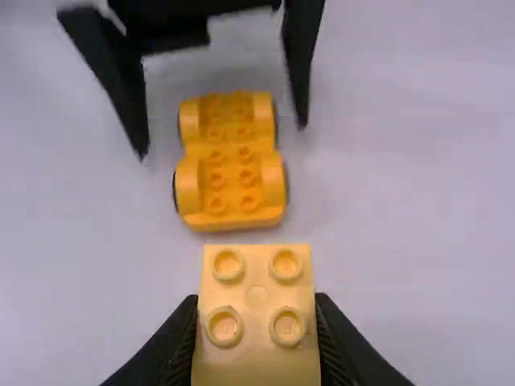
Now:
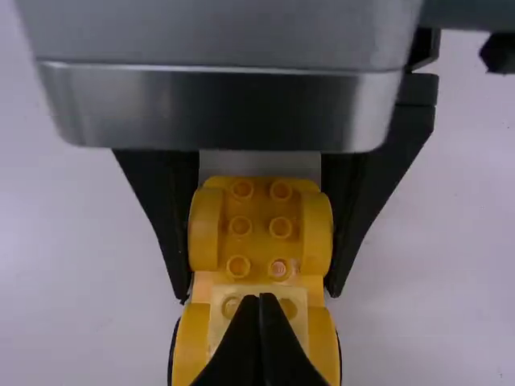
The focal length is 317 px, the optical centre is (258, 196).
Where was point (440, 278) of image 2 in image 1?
[356, 159]
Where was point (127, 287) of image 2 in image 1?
[139, 189]
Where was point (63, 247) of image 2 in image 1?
[93, 173]
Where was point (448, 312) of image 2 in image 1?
[363, 177]
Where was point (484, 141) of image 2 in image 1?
[378, 83]
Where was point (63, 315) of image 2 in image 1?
[95, 210]
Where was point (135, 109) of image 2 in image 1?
moved
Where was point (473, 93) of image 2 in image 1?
[368, 58]
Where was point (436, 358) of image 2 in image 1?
[358, 203]
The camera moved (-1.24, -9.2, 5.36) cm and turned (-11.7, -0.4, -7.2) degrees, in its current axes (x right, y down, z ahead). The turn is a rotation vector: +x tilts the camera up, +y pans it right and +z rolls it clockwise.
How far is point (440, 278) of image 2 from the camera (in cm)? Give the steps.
In image 1: (356, 159)
Lens distortion: small
Without the rotation = (356, 159) rotated by (11.7, 0.4, 7.2) degrees = (371, 104)
Disparity in y = 104 − 278 = -174 px
Pixels from centre = 104 − 196 = -92 px
Depth = (focal length × move down − pixels from centre × move ahead) ÷ disparity = (317 × (-9.2) − (-92) × 5.36) ÷ (-174) = (-2916.4 − (-493.12)) ÷ (-174) = -2423.28 ÷ (-174) = 13.9 cm
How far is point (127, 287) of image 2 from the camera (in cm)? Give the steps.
In image 1: (139, 189)
Lens distortion: small
Without the rotation = (139, 189) rotated by (11.7, 0.4, 7.2) degrees = (144, 108)
Disparity in y = 108 − 287 = -179 px
Pixels from centre = 108 − 196 = -88 px
Depth = (focal length × move down − pixels from centre × move ahead) ÷ disparity = (317 × (-9.2) − (-88) × 5.36) ÷ (-179) = (-2916.4 − (-471.68)) ÷ (-179) = -2444.72 ÷ (-179) = 13.7 cm
